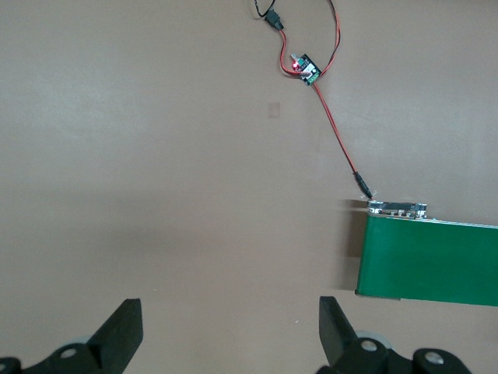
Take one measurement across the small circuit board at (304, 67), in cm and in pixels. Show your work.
Actual size ≈ 6.3 cm
Edges: (293, 54), (315, 79)
Size in the image = √((315 - 293)² + (79 - 54)²) = 33 px
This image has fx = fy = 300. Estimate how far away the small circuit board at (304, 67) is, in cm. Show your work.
Depth = focal length · actual size / size in the image = 300 · 6.3 / 33 = 57.3 cm
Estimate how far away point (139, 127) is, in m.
0.585
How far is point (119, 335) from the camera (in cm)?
12.4
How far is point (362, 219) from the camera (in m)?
0.607
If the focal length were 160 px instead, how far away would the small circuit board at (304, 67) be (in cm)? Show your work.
Depth = focal length · actual size / size in the image = 160 · 6.3 / 33 = 30.5 cm
